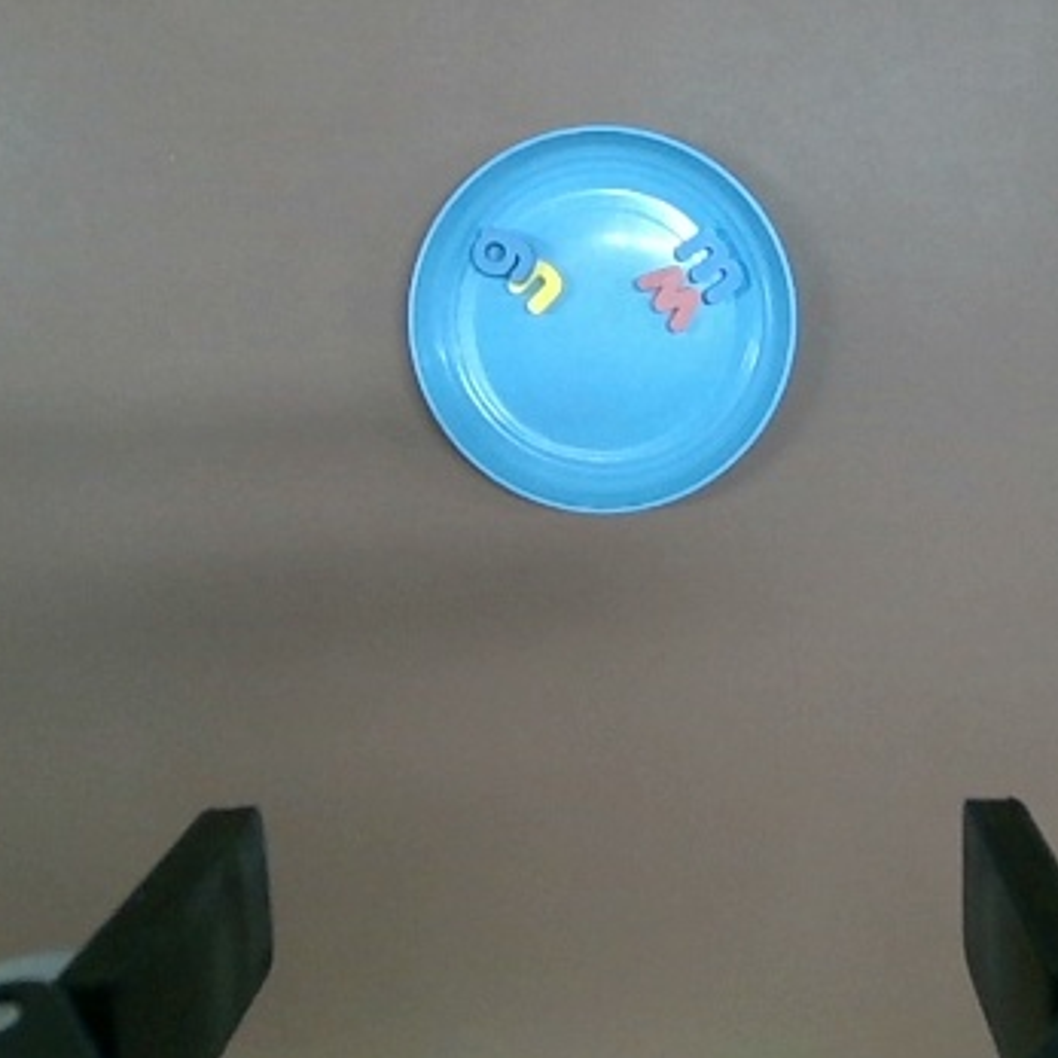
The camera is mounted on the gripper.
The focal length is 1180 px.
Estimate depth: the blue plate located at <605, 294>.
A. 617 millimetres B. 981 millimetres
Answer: A
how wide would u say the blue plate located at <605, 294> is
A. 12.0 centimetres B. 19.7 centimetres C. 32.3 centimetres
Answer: B
